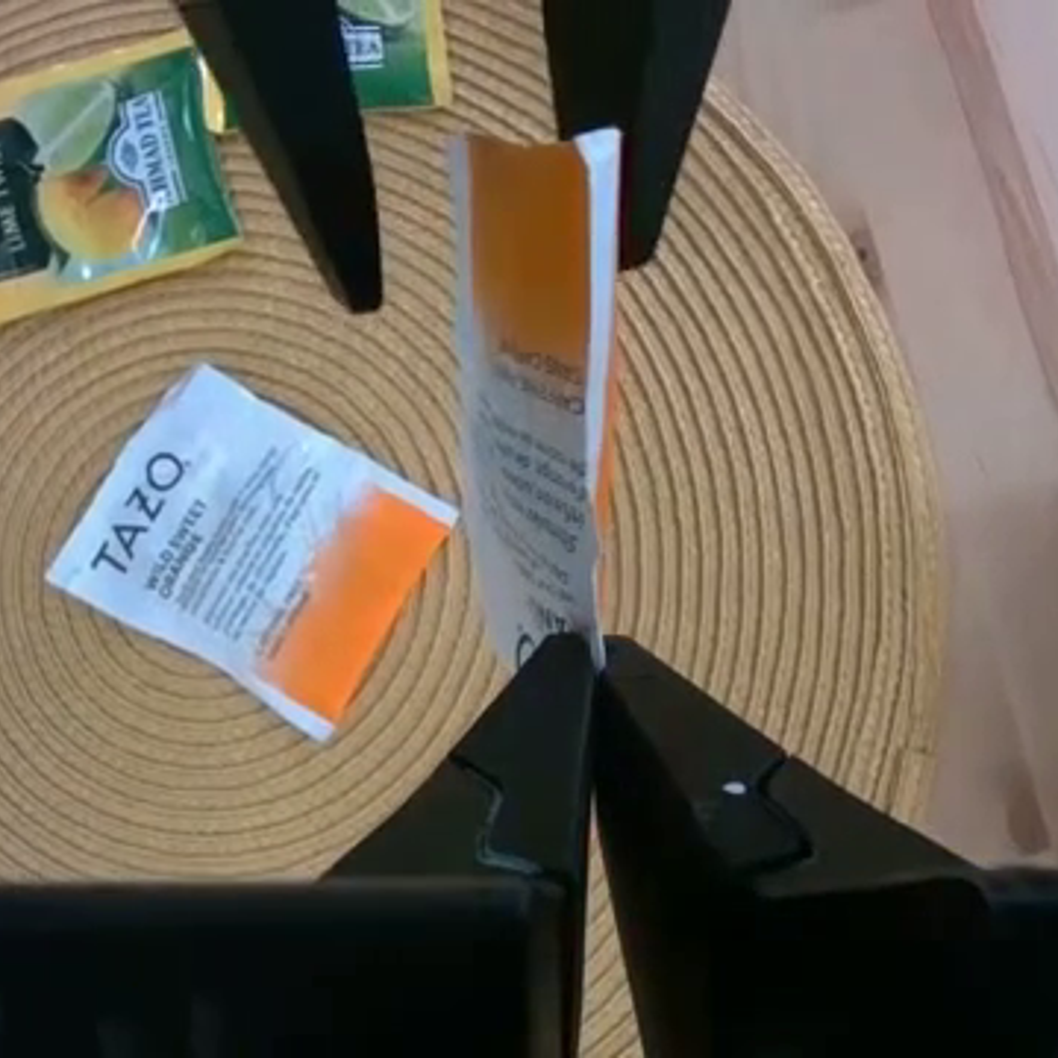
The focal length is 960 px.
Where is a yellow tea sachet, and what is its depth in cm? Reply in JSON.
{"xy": [80, 189], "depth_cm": 24.7}
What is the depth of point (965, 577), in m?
0.236
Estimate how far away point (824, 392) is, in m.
0.240
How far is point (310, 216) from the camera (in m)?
0.099
